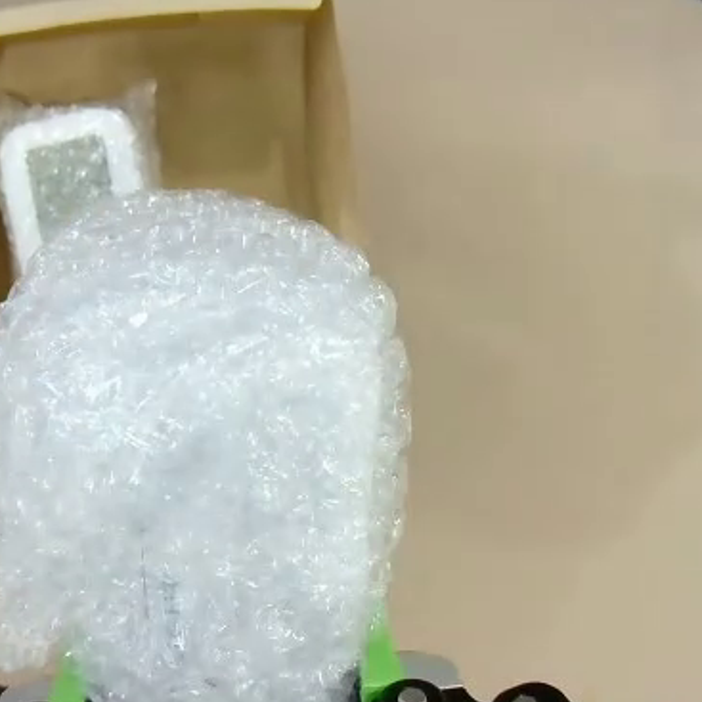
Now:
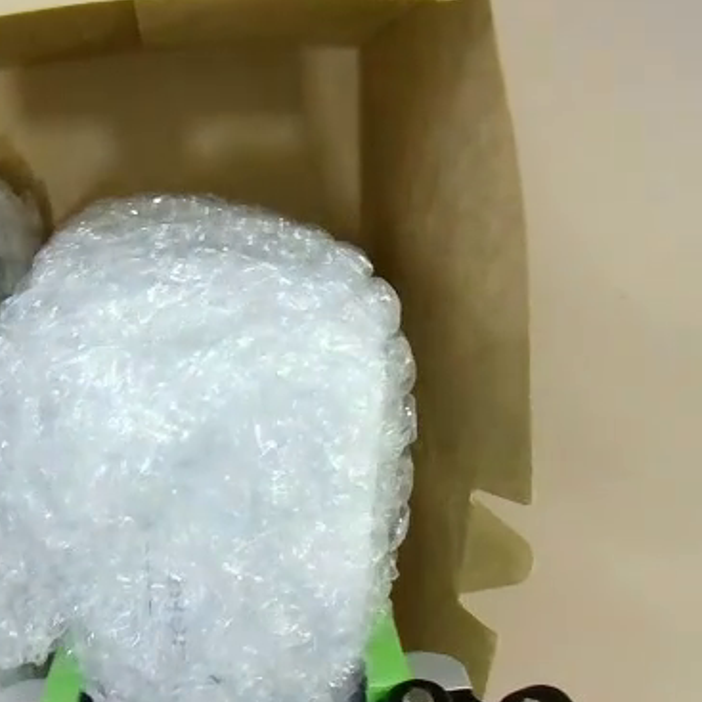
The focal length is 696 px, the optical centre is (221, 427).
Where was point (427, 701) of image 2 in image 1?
on the gripper
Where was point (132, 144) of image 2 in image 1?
[190, 70]
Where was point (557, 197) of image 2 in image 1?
[412, 98]
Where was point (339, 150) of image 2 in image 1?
[292, 74]
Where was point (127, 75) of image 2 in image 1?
[188, 37]
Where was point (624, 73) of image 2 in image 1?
[455, 31]
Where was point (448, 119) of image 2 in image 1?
[323, 53]
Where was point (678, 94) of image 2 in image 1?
[491, 40]
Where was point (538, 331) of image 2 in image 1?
[403, 168]
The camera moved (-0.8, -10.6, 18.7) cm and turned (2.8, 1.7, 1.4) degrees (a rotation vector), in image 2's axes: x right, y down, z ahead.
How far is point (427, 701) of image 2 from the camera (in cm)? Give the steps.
Same point in image 1: it moves with the camera, so can't triangulate
Estimated depth ~ 10.0 cm
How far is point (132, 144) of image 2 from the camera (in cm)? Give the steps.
Same point in image 1: (190, 70)
Lens distortion: too large to triangulate
Estimated depth ~ 18.1 cm
